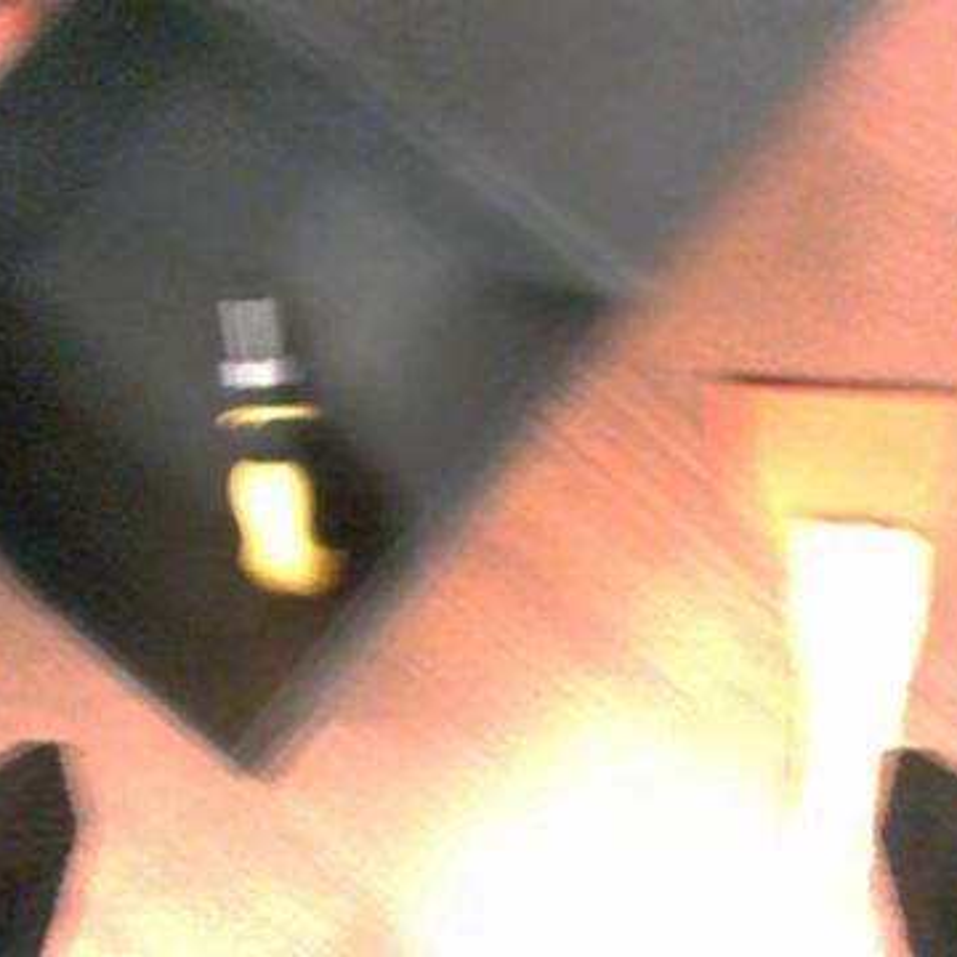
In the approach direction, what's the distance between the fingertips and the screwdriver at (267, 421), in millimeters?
Looks like 240 millimeters.
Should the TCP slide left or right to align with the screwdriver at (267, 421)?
Hmm, left.
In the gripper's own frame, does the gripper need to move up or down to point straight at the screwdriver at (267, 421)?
Move down.
